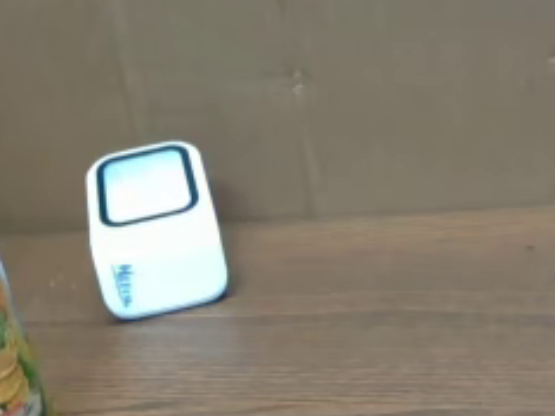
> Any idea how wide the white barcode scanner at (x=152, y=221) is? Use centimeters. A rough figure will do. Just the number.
9
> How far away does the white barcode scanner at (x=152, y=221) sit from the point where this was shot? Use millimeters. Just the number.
535
